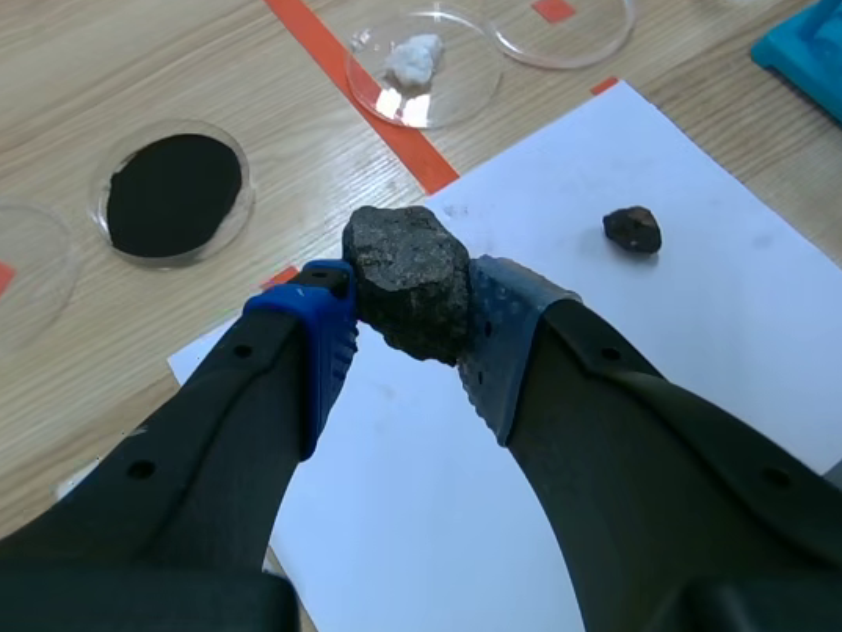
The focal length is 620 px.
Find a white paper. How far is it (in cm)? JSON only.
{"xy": [414, 541], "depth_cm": 25.5}
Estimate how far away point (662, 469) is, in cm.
8.1
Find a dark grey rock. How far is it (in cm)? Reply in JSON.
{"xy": [414, 290], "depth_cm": 13.1}
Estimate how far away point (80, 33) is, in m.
0.39
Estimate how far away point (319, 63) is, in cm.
36.8
